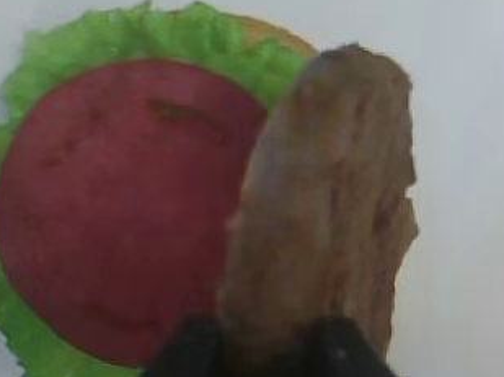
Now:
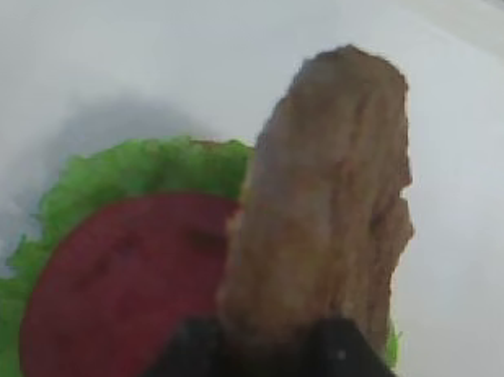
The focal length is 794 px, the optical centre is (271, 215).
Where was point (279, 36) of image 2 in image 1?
out of view
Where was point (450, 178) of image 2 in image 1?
[456, 34]
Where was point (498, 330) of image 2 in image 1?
out of view
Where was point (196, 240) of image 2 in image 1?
[162, 112]
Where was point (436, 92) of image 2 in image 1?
out of view
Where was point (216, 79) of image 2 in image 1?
out of view
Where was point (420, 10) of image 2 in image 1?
out of view
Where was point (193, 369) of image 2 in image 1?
on the gripper
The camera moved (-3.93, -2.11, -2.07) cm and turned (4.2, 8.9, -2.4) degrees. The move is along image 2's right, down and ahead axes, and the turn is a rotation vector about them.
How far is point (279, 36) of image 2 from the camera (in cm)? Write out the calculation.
In image 1: out of view, so can't triangulate
Depth by eye ≈ 25.2 cm
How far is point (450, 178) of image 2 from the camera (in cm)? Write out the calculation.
In image 1: (456, 34)
Lens distortion: small
Corrected for the turn = (456, 34) rotated by (-4.2, -8.9, 2.4) degrees = (334, 103)
Disparity in x = 334 - 450 = -116 px
Pixels from centre = 334 - 271 = 63 px
Depth = (focal length × move right - pixels from centre × move ahead) / disparity = (794 × (-3.93) - 63 × (-2.07)) / (-116) = (-3120.42 - (-130.41)) / (-116) = -2990.01 / (-116) = 25.8 cm
